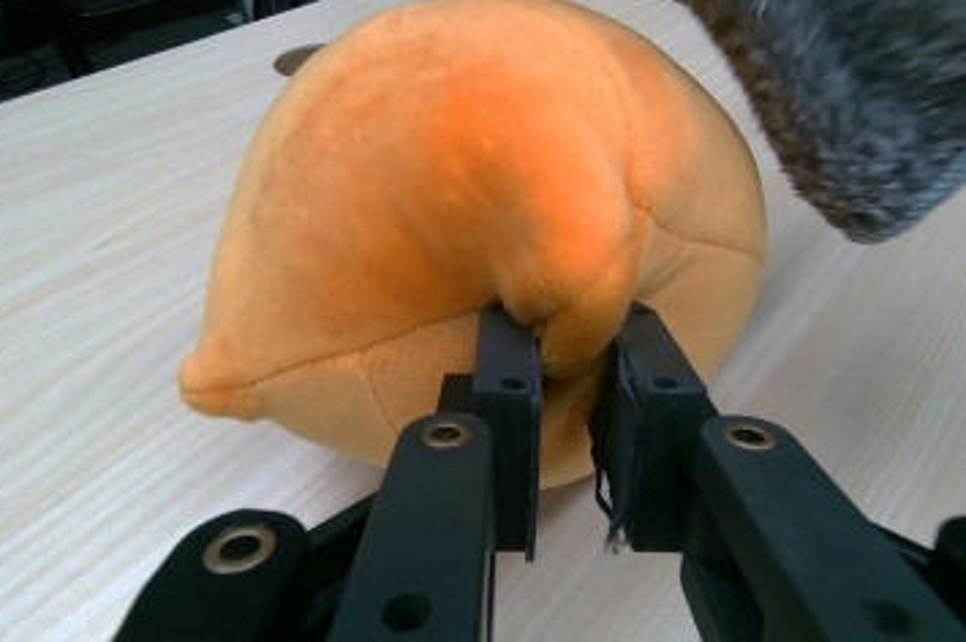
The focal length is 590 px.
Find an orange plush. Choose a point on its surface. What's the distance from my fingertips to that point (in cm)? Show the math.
Where the fingertips would meet: at (564, 354), depth ~ 11.4 cm
Orange plush: at (496, 159), depth ~ 8.3 cm
Forward = object depth - fingertip depth = 8.3 - 11.4 = -3.1 cm
Right of the fingertips ~ -1.2 cm
Down from the fingertips ~ -3.0 cm
Straight-line distance = sqrt(forward**2 + right**2 + down**2) = sqrt((-3.1)**2 + (-1.2)**2 + (-3.0)**2) = 4.5 cm
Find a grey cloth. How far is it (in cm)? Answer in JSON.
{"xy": [896, 77], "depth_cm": 11.4}
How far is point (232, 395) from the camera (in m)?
0.11
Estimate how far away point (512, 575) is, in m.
0.16
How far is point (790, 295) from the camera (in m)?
0.24
